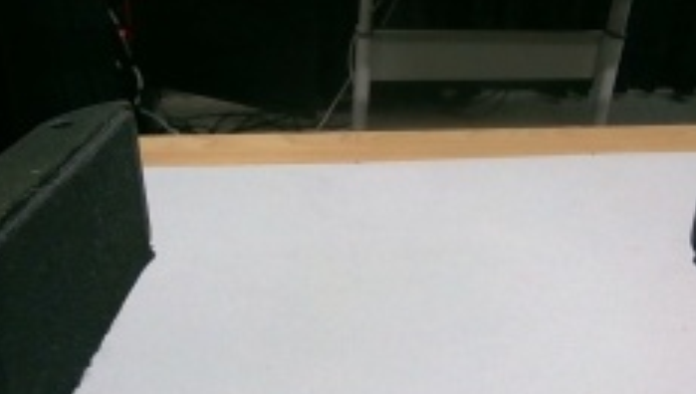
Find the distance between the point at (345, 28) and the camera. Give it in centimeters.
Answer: 213.4 cm
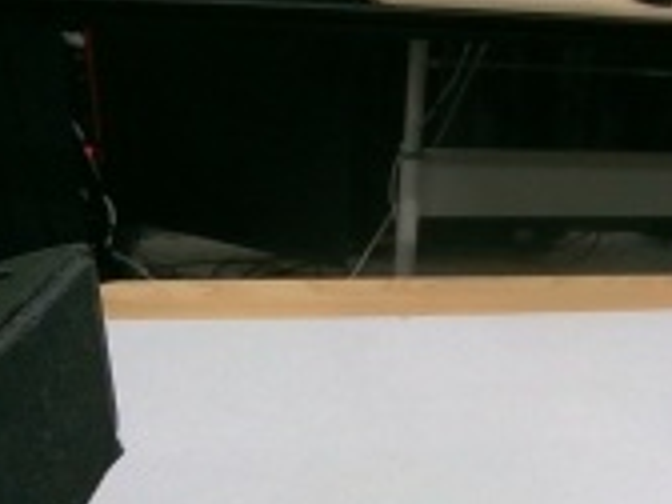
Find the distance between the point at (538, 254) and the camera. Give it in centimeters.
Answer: 235.7 cm
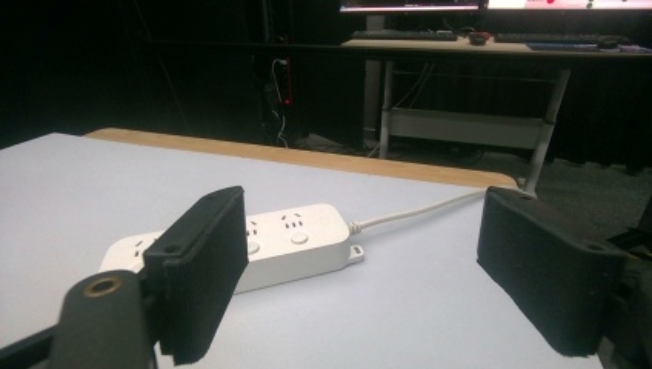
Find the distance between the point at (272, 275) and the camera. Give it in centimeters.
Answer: 28.2 cm
